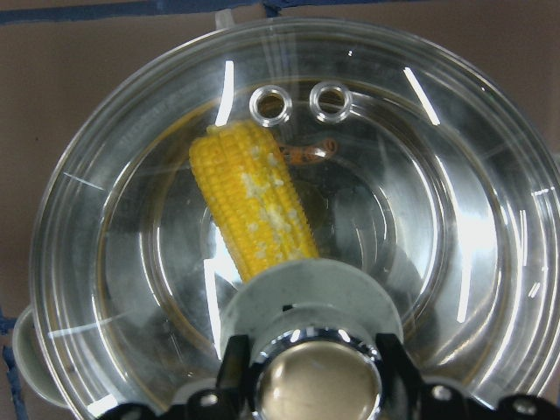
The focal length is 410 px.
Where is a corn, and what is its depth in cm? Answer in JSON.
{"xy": [255, 201], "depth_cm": 22.1}
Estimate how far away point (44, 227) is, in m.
0.18
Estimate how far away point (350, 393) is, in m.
0.13
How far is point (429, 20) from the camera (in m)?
0.29
